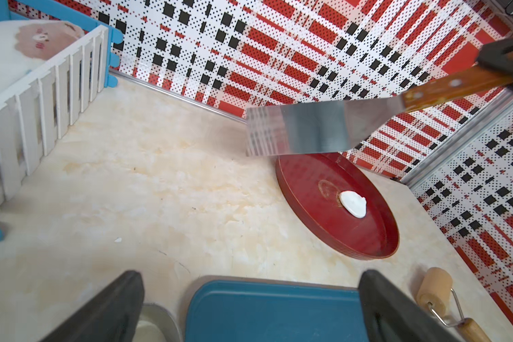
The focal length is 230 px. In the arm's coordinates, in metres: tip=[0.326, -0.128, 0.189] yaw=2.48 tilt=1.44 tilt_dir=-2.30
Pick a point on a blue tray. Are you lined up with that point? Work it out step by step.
Blue tray: at (252, 322)
Going straight down, the gripper lands: below the picture
Error right in the picture: about 0.086 m
Error up in the picture: about 0.057 m
Picture right, in the arm's axes = (cos(yaw), sin(yaw)) = (cos(2.48), sin(2.48)) = (-0.789, 0.614)
Picture up, in the arm's axes = (-sin(yaw), cos(yaw)) = (-0.614, -0.789)
Move = error right * picture right + error up * picture up = 0.086 * (-0.789, 0.614) + 0.057 * (-0.614, -0.789) = (-0.103, 0.008) m
Target = tip + move = (0.326, -0.128) + (-0.103, 0.008) = (0.223, -0.120) m
Distance to move = sqrt((-0.103)^2 + 0.008^2) = 0.103 m
Lined up (within 0.02 m)? 0.103 >= 0.02, so no
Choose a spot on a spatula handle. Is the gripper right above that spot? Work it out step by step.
Spatula handle: at (477, 78)
Going straight down, the gripper lands: below the picture
Error right in the picture: about 0.182 m
Error up in the picture: about 0.166 m
Picture right, in the arm's axes = (cos(yaw), sin(yaw)) = (cos(2.48), sin(2.48)) = (-0.789, 0.614)
Picture up, in the arm's axes = (-sin(yaw), cos(yaw)) = (-0.614, -0.789)
Move = error right * picture right + error up * picture up = 0.182 * (-0.789, 0.614) + 0.166 * (-0.614, -0.789) = (-0.246, -0.019) m
Target = tip + move = (0.326, -0.128) + (-0.246, -0.019) = (0.080, -0.147) m
Distance to move = sqrt((-0.246)^2 + (-0.019)^2) = 0.247 m
Lined up (within 0.02 m)? 0.247 >= 0.02, so no
